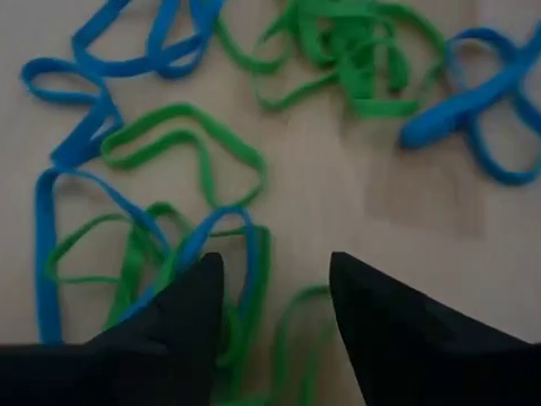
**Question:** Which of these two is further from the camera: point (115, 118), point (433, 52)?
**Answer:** Point (433, 52) is further.

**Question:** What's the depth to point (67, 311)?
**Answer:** About 0.115 m from the camera.

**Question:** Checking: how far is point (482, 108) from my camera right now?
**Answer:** Somewhere near 0.150 m.

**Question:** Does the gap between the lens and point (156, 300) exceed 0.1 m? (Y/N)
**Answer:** N

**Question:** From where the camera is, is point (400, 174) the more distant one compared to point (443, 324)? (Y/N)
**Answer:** Y

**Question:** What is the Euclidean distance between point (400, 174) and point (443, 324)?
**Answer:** I'd say 0.084 m.

